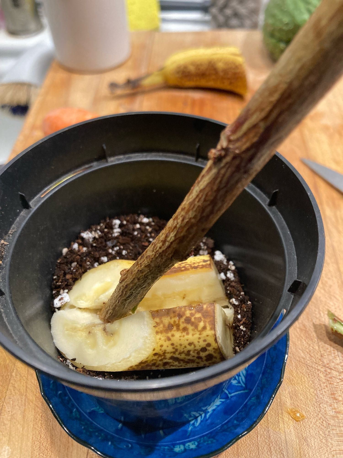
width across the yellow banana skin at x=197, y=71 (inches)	1.2
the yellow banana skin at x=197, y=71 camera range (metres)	0.356
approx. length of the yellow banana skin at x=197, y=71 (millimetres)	109
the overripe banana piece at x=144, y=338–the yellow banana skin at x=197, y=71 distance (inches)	9.2
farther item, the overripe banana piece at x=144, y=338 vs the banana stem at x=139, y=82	banana stem
